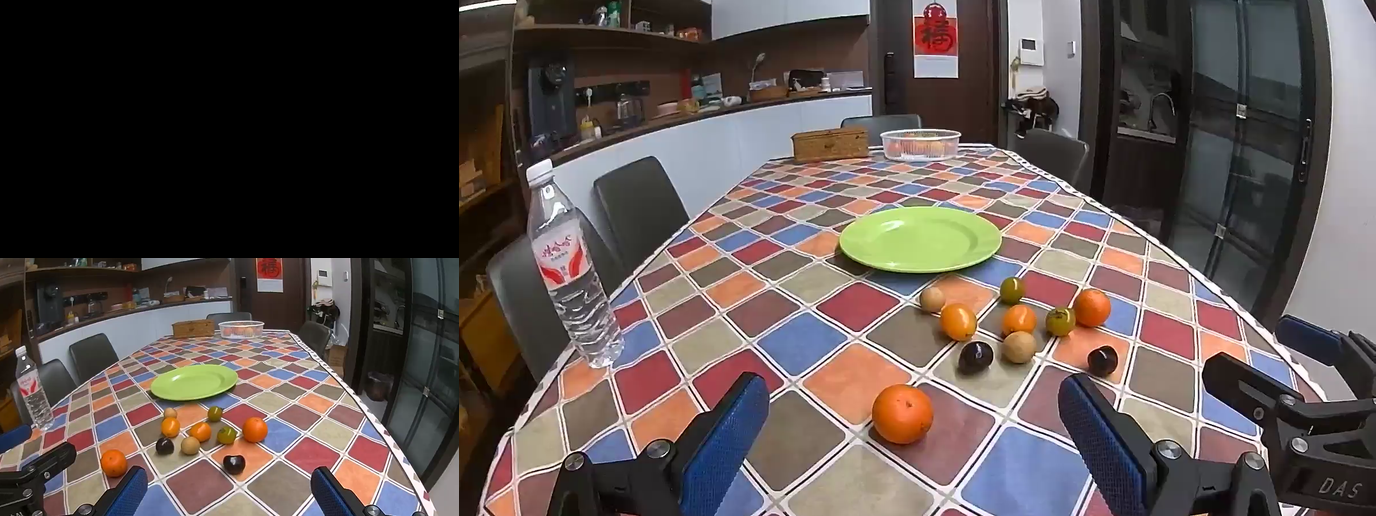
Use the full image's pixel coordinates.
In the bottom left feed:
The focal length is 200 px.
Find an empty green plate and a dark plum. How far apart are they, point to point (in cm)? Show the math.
Empty green plate: pixel (194, 381), depth ≈ 52.1 cm
Dark plum: pixel (234, 464), depth ≈ 24.4 cm
Offset in the image plane ≈ 17.1 cm
Depth offset = 52.1 − 24.4 = 27.7 cm
Straight-line distance = √(offset in the image plane² + depth offset²) = √(17.1² + 27.7²) = 32.6 cm
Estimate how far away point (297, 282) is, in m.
2.120
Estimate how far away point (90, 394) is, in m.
0.521
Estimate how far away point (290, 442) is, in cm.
30.2
